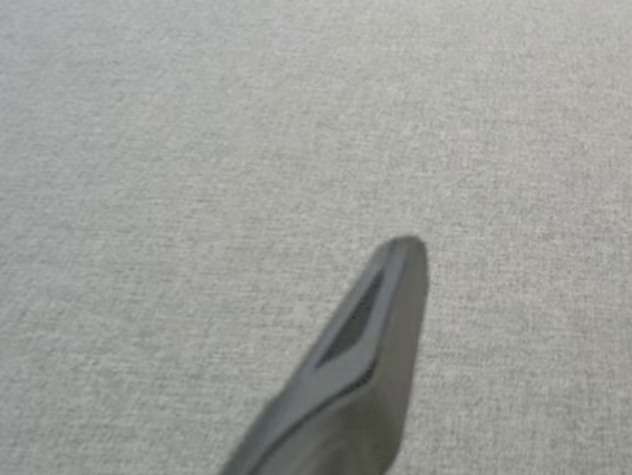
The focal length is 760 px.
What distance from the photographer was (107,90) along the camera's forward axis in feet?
1.139

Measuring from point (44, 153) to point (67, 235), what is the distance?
51 mm

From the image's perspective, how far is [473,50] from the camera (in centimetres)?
35.9

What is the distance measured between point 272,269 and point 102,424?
6.3 centimetres

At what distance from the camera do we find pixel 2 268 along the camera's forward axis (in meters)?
0.271

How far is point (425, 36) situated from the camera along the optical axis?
0.373 m

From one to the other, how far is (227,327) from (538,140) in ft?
0.454

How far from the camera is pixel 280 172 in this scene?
0.293m

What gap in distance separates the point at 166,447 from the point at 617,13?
0.322 m

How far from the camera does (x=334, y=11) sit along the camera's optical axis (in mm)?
404

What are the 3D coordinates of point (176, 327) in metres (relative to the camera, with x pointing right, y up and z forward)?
(-0.038, -0.026, 0.244)

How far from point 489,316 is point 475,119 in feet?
0.351

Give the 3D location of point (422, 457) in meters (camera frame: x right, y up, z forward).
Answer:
(0.027, -0.058, 0.203)

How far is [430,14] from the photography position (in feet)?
1.303

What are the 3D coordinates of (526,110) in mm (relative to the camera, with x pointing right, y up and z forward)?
(86, 54, 311)

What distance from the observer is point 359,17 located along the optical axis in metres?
0.396

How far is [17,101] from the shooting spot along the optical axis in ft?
1.140
